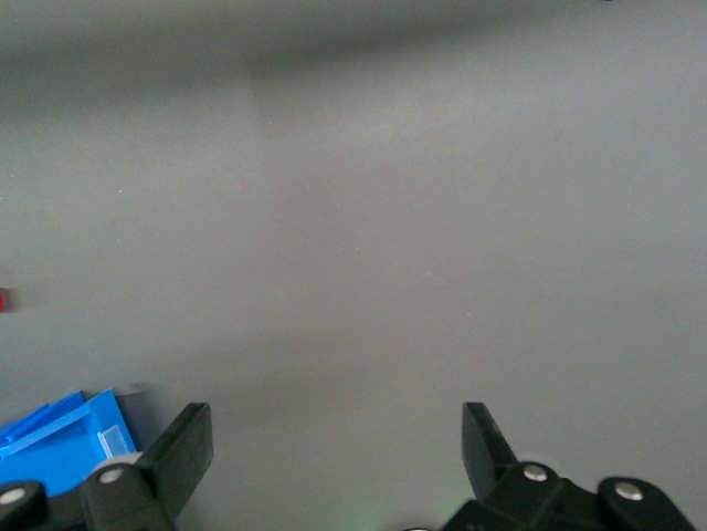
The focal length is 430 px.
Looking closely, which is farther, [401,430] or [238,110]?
[401,430]

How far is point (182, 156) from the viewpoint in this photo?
1.946 feet

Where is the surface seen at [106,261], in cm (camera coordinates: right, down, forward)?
(-36.3, -0.8, 61.6)

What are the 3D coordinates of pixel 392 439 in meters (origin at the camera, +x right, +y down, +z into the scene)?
(0.057, 0.271, 0.671)

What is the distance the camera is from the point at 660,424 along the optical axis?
2.211 ft

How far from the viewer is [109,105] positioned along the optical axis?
1.903ft

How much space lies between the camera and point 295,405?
0.658 metres

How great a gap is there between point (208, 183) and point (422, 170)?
0.991ft

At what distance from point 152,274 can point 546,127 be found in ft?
1.968

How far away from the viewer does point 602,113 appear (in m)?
0.594

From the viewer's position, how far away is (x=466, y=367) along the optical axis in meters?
0.652

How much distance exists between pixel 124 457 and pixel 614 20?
0.920 metres

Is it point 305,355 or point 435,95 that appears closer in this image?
point 435,95

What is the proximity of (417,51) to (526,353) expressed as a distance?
0.465m

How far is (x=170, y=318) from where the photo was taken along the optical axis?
2.071 feet

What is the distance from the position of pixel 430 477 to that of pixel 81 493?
2.211ft

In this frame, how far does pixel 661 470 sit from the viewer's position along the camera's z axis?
68.6 cm

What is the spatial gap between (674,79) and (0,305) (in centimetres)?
101.8

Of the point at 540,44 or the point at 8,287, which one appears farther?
the point at 8,287

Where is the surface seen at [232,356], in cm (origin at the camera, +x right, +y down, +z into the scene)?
(-18.6, 13.5, 64.3)

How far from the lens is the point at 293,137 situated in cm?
59.2
